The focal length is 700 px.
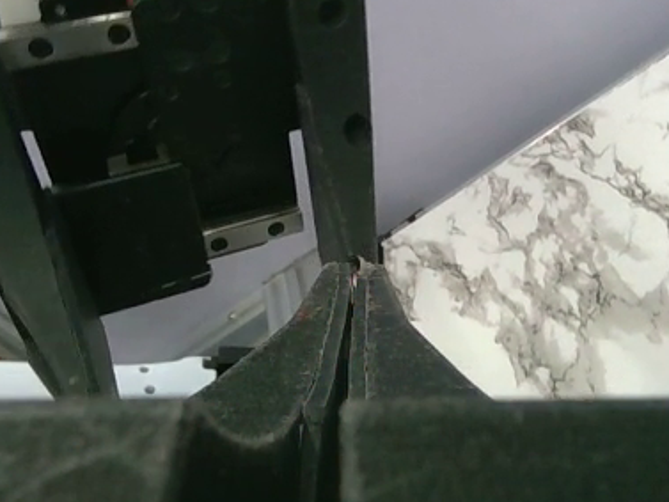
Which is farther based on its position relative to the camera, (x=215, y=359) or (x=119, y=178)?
(x=215, y=359)

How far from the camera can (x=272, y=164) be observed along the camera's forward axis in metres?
0.22

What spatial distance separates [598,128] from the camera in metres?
0.59

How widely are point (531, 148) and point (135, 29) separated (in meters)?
0.51

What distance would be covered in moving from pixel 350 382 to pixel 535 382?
41.8 centimetres

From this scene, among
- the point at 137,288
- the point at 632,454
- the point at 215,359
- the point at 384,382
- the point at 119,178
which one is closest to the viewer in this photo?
the point at 632,454

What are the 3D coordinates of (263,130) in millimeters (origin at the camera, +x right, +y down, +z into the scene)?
(-21, -36, 210)

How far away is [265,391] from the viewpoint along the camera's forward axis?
0.280 feet

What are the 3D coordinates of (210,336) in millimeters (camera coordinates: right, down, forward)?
(-129, 88, 750)

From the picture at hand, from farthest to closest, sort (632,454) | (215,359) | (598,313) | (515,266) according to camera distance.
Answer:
(515,266) → (598,313) → (215,359) → (632,454)

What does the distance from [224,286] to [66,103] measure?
0.56m

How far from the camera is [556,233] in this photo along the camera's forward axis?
21.66 inches

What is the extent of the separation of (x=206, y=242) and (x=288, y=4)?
87mm

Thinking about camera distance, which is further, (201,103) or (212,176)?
(212,176)

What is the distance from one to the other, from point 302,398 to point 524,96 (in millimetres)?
633

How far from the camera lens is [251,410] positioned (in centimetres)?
7.9

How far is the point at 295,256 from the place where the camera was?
2.432 feet

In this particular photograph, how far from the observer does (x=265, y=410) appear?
3.10 inches

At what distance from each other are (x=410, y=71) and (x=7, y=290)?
513 mm

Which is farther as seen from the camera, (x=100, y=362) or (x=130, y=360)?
(x=130, y=360)

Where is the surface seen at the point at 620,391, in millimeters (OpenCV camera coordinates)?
(182, 89, 439)

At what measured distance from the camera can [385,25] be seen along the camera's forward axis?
602 mm

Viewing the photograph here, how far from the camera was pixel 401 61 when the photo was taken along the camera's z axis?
628 millimetres
